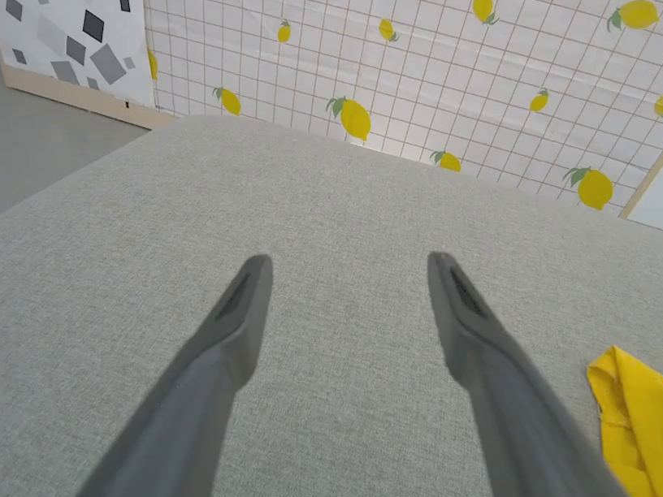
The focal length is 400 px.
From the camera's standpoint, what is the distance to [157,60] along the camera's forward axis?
1010mm

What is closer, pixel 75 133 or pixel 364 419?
pixel 364 419

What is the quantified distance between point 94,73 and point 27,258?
3.469 ft

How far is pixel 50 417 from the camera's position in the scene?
0.191 meters

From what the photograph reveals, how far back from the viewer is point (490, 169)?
938 millimetres

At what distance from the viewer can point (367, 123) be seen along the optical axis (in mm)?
963

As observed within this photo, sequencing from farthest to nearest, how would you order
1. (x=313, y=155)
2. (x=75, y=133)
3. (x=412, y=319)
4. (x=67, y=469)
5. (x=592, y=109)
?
1. (x=75, y=133)
2. (x=592, y=109)
3. (x=313, y=155)
4. (x=412, y=319)
5. (x=67, y=469)

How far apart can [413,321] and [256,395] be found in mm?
110

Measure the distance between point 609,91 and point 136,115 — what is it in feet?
3.882

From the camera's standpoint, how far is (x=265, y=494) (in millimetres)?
182

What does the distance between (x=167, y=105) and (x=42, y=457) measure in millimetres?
1080

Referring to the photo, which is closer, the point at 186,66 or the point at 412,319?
the point at 412,319

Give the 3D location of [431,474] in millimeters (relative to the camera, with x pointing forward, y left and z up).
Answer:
(196, -49, -112)

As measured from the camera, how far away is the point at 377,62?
2.862 ft

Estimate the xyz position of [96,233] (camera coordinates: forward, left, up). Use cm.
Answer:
(29.2, 17.4, 1.1)

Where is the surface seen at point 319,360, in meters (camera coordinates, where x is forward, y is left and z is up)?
(0.232, 0.007, -0.065)

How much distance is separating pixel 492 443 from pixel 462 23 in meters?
0.903

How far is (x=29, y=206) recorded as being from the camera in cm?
31.4

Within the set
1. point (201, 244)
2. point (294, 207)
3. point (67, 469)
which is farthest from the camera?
point (294, 207)

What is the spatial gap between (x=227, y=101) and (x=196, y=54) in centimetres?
13.2

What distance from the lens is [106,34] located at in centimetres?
100.3

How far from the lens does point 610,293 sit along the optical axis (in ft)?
1.029

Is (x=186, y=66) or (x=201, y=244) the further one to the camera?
(x=186, y=66)
